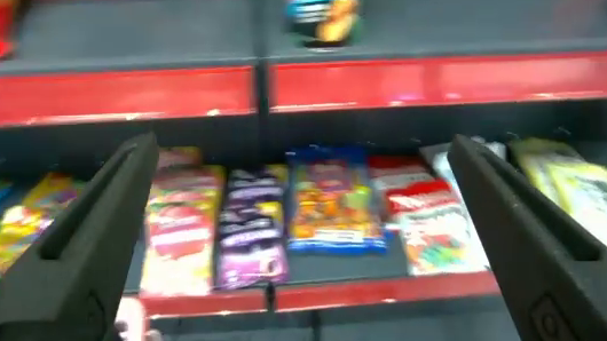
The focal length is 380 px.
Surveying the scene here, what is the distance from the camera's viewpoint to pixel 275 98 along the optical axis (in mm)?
313

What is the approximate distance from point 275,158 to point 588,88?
55.1 cm

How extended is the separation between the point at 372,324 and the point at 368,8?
839mm

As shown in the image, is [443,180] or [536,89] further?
[443,180]

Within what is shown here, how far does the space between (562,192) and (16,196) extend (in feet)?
3.58

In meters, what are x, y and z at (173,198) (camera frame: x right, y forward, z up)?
(-0.244, 0.680, -0.054)

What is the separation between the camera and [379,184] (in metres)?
0.73

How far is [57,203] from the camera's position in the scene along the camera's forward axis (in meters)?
0.70

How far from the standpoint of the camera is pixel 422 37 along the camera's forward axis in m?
0.34

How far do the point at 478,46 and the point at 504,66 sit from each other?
2.9cm

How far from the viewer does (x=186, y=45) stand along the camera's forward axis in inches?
12.58

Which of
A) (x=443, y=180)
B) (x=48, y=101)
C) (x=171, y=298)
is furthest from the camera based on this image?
(x=443, y=180)

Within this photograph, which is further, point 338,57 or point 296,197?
point 296,197

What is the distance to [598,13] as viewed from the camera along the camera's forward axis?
38.3 cm

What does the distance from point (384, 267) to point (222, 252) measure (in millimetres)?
276

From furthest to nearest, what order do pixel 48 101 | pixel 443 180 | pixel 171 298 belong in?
pixel 443 180 > pixel 171 298 > pixel 48 101

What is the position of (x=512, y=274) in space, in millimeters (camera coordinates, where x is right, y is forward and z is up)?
(52, 96, -26)

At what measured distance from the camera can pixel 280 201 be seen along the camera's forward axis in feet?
2.30

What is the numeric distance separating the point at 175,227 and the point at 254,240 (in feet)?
0.46

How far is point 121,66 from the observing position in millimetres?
291

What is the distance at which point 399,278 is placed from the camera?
0.63 metres

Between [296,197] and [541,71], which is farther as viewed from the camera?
[296,197]

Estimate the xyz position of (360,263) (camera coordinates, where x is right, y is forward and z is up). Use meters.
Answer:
(0.096, 0.639, -0.160)
